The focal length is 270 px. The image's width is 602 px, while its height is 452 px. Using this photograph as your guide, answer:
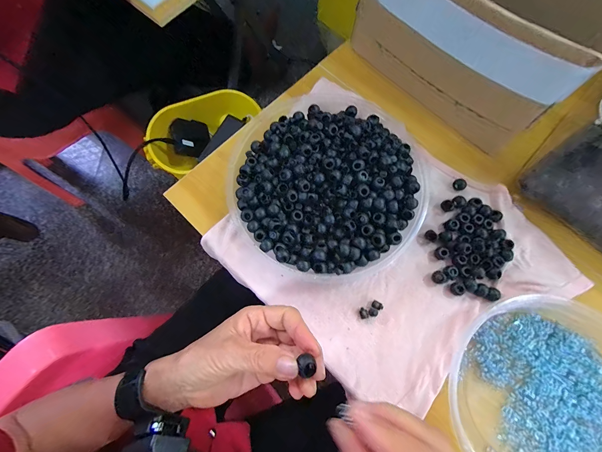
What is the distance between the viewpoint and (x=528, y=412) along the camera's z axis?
0.909 feet

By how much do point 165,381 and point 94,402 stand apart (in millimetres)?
97

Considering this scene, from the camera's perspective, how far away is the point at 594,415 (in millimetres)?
273

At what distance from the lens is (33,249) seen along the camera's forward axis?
33.16 inches

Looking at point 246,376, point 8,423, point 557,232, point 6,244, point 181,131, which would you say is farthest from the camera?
point 6,244

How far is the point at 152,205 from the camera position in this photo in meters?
0.902

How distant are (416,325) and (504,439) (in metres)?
0.133

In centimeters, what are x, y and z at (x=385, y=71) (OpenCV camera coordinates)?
(12.1, -22.2, 38.7)

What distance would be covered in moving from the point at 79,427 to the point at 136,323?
0.792 feet

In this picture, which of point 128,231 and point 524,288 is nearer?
point 524,288

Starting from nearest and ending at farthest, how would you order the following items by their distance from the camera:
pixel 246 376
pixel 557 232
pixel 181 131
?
pixel 246 376
pixel 557 232
pixel 181 131

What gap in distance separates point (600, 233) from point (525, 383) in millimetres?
190

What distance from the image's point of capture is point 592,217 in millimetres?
297

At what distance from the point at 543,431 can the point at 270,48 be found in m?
1.224

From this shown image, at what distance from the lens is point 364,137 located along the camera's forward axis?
1.062ft

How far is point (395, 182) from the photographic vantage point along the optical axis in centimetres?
31.3

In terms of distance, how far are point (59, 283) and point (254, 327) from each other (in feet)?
2.979

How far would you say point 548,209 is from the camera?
1.077ft

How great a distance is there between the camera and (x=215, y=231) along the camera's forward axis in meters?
0.338

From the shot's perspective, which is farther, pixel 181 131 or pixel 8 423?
pixel 181 131

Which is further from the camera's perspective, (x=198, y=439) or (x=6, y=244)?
(x=6, y=244)

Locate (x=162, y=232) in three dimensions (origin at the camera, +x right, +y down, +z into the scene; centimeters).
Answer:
(-45.4, 2.0, 88.3)

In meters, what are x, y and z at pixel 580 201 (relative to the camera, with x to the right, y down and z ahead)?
(0.308, -0.027, 0.297)
